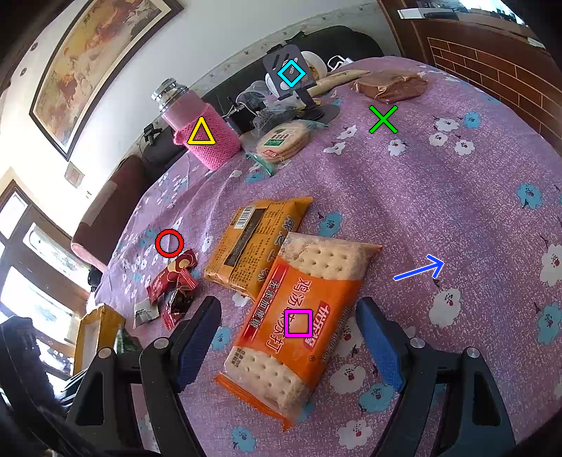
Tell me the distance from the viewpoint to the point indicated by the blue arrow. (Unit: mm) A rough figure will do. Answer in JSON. {"value_mm": 98}
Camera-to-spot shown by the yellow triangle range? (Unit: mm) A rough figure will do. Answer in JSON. {"value_mm": 292}
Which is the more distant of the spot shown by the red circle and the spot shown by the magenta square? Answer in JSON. {"value": "spot shown by the red circle"}
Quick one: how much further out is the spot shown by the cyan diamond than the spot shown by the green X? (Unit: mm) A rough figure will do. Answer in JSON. {"value_mm": 44}
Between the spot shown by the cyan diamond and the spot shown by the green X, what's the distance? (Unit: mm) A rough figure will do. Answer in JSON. {"value_mm": 151}
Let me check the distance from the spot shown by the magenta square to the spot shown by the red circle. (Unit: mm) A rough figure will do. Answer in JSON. {"value_mm": 251}
